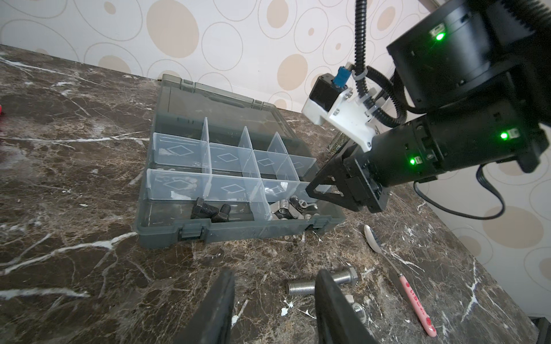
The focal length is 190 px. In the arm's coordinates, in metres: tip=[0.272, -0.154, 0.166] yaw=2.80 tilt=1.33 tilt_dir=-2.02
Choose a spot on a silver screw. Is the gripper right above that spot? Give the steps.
Silver screw: pixel (301, 287)
Going straight down, the gripper lands: below the image
Error right in the image ≈ 0.108 m
Error up in the image ≈ 0.058 m
Image right, in the arm's axes = (cos(yaw), sin(yaw)) = (cos(2.80), sin(2.80)) = (-0.942, 0.335)
Image up, in the arm's axes = (-sin(yaw), cos(yaw)) = (-0.335, -0.942)
Move = error right × image right + error up × image up = 0.108 × (-0.942, 0.335) + 0.058 × (-0.335, -0.942) = (-0.121, -0.018) m
New position = tip + move = (0.272, -0.154) + (-0.121, -0.018) = (0.151, -0.172) m
Distance to move = √((-0.121)² + (-0.018)²) = 0.122 m
Lined up (within 0.02 m)? 0.122 ≥ 0.02, so no
